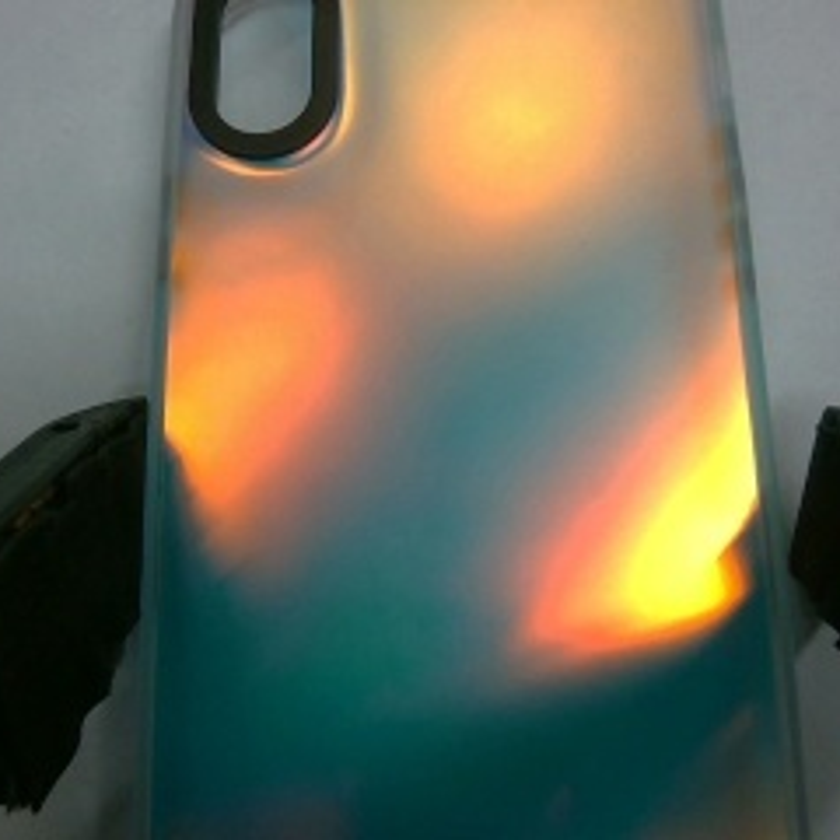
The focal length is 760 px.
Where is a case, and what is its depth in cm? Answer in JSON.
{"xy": [474, 656], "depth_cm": 8.3}
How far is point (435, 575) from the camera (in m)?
0.09
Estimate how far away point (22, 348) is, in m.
0.10
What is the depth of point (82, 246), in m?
0.11
